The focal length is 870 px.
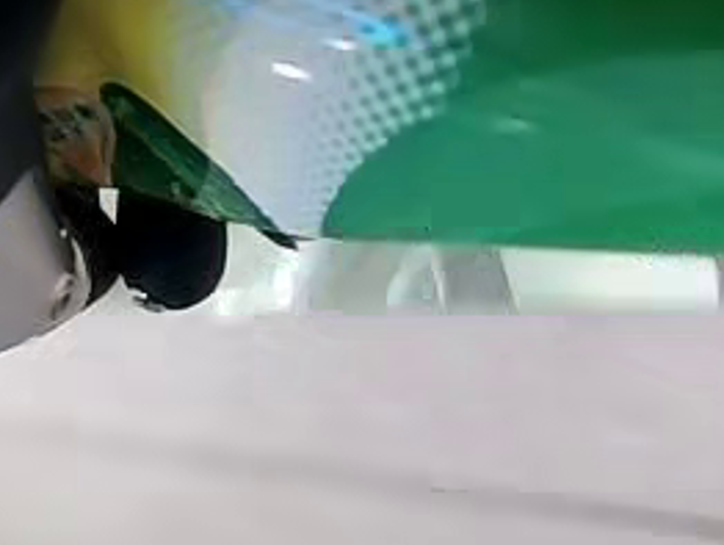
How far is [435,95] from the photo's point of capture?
9.6cm

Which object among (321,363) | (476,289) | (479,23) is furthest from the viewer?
(321,363)

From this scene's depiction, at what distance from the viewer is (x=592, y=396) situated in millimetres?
659

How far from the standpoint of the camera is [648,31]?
0.321 ft

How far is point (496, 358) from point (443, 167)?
1.902 feet

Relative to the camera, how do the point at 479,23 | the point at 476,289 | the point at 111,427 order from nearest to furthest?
1. the point at 479,23
2. the point at 476,289
3. the point at 111,427

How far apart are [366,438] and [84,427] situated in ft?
1.064

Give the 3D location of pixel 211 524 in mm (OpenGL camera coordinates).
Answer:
(-159, -264, -918)

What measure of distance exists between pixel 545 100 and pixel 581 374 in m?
0.576

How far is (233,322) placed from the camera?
0.750 metres

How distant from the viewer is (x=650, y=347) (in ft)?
2.018

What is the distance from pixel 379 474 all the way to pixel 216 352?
17.7cm

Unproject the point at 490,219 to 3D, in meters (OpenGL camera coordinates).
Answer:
(0.015, 0.006, -0.107)

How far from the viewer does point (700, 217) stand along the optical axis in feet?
0.374

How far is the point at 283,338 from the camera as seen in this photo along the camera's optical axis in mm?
741

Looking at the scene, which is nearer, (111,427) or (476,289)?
(476,289)

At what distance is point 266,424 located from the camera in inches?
31.81

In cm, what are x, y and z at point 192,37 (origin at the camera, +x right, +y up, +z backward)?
(-2.1, 2.9, -10.3)

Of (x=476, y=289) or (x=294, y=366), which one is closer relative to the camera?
(x=476, y=289)

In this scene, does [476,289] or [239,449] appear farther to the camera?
[239,449]

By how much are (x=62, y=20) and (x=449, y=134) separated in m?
0.046

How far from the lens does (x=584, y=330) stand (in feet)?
2.061
